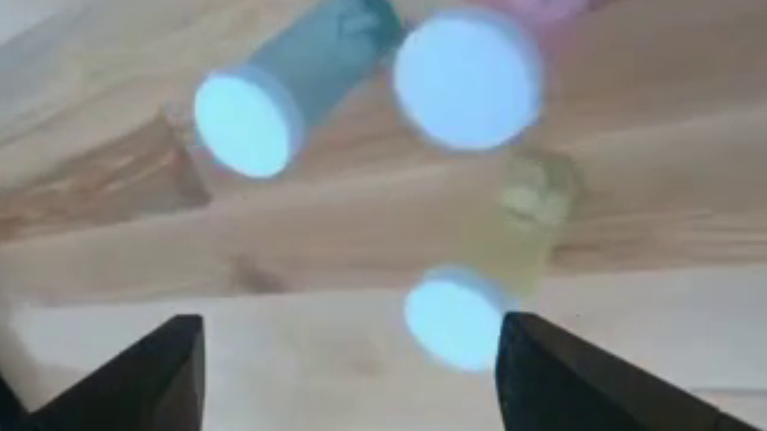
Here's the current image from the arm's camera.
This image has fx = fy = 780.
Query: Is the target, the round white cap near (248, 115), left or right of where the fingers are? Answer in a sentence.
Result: Measured against the claw, the round white cap near (248, 115) lies left.
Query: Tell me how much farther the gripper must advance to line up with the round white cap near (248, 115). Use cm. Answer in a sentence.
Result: Along where the gripper points, the separation between its tips and the round white cap near (248, 115) is 6.9 centimetres.
